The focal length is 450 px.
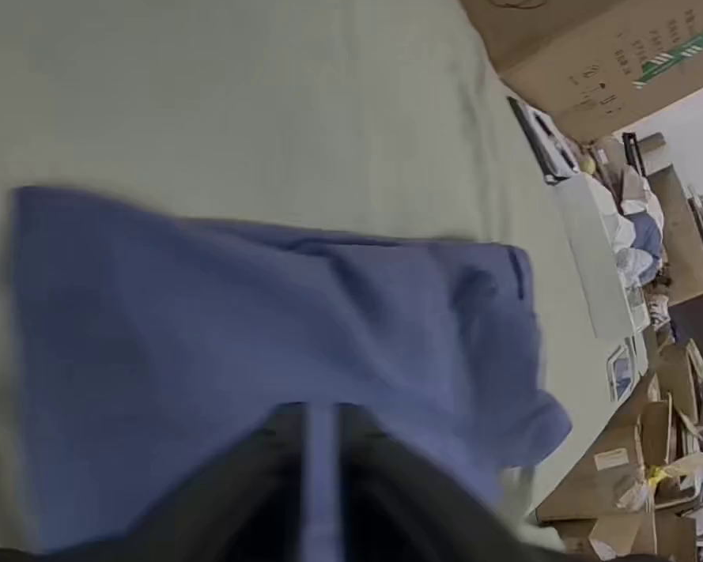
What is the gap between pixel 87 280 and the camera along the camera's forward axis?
15.6 cm

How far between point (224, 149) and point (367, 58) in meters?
0.21

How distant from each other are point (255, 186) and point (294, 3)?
195mm

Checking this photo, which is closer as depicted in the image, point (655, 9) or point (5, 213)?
point (5, 213)

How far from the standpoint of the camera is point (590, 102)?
0.84 m

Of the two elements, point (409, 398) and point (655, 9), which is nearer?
point (409, 398)

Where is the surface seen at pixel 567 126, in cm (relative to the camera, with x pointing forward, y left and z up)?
(94.5, -51.8, 34.9)

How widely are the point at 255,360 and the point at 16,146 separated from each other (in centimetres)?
14.6

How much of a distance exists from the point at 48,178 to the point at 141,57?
9.6 centimetres

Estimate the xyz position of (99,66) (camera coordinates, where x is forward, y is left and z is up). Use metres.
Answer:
(0.190, 0.132, 0.108)

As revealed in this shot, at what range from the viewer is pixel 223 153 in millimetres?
237

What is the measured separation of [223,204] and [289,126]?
8.5 centimetres

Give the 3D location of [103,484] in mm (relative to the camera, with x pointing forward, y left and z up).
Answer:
(131, 83, -73)

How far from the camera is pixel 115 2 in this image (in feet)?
0.67

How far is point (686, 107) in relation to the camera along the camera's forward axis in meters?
2.11

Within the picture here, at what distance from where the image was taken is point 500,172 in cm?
53.6

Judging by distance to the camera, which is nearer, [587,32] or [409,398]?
[409,398]

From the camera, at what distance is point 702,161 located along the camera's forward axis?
2203mm

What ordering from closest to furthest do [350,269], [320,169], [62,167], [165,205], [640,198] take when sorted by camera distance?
[62,167]
[165,205]
[350,269]
[320,169]
[640,198]

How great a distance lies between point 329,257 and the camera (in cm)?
25.7

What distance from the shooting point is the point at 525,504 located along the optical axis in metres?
0.38

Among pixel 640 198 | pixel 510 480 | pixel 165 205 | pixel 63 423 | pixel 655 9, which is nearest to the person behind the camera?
pixel 63 423

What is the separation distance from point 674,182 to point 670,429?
912 mm
